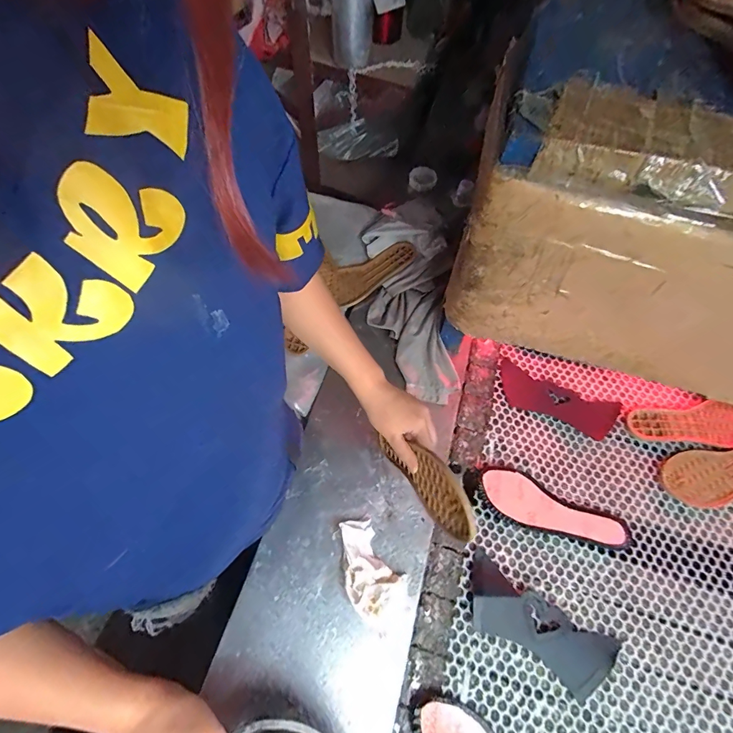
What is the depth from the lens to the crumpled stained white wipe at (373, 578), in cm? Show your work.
Edge pixels: (338, 526), (400, 621)
True size across the line of sight ≈ 15.6 cm
Size in the image = √((400 − 338)² + (621 − 526)²) = 113 px
Focal length ≈ 380 px
Distance = focal length × true size ÷ size in the image = 380 × 15.6 ÷ 113 = 52.5 cm
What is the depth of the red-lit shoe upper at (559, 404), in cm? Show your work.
Edge pixels: (499, 374), (616, 421)
True size across the line of sight ≈ 22.7 cm
Size in the image = √((616 − 499)² + (421 − 374)²) = 126 px
Distance = focal length × true size ÷ size in the image = 380 × 22.7 ÷ 126 = 68.5 cm
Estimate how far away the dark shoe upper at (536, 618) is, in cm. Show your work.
Edge pixels: (470, 578), (610, 672)
True size across the line of sight ≈ 23.6 cm
Size in the image = √((610 − 470)² + (672 − 578)²) = 169 px
Distance = focal length × true size ÷ size in the image = 380 × 23.6 ÷ 169 = 53.1 cm
